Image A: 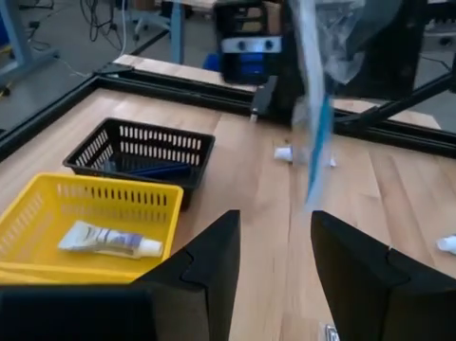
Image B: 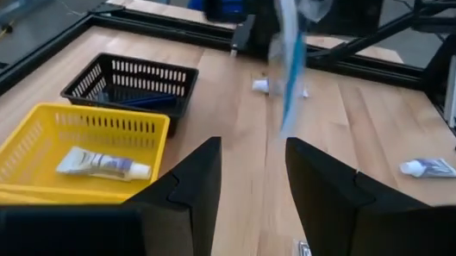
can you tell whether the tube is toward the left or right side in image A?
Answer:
Left
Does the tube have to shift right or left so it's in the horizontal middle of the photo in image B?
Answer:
Right
